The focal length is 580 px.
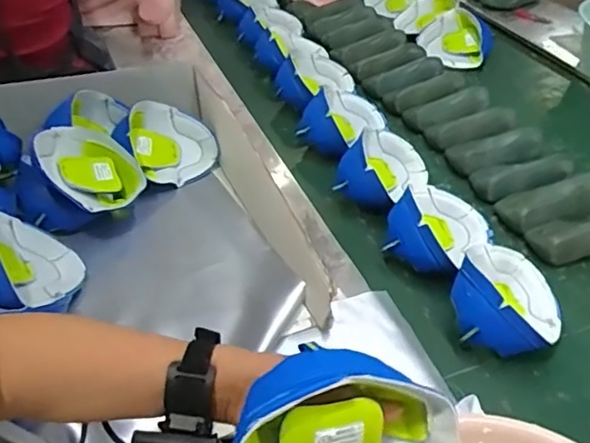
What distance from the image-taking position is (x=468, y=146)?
3.527ft

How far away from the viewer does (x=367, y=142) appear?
39.84 inches

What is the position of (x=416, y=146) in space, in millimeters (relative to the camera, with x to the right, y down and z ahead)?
(240, -149, 1146)

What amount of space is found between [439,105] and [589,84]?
1.531 ft

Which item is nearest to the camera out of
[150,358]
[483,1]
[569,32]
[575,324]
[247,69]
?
[150,358]

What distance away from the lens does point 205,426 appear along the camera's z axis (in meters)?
0.439

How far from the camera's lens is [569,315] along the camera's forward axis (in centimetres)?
82.5

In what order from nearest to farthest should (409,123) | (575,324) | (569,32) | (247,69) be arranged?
1. (575,324)
2. (409,123)
3. (247,69)
4. (569,32)

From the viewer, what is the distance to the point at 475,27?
145.5cm

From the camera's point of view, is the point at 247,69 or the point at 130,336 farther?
the point at 247,69

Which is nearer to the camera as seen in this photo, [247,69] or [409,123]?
[409,123]

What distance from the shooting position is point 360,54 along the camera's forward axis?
53.71 inches

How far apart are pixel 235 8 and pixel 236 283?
3.146ft

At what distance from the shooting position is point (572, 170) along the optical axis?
3.328 ft

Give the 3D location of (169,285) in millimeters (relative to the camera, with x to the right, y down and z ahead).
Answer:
(-171, 87, 788)

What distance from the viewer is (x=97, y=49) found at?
1.162 meters

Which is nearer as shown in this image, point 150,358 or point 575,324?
point 150,358

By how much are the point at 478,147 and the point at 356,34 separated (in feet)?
1.711

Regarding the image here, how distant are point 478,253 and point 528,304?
104mm

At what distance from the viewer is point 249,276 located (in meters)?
0.810

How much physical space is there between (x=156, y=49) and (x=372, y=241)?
2.643 feet

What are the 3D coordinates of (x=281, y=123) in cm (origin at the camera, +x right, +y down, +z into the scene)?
(-2.7, -19.9, 117.8)

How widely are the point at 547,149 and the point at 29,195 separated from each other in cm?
88.4
